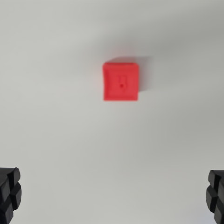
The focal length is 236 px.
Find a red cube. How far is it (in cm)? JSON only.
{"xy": [121, 81], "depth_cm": 35.9}
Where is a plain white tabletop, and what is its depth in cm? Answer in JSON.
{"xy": [36, 93], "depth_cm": 41.7}
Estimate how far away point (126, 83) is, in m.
0.36
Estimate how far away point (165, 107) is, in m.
0.42
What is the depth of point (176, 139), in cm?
43.7
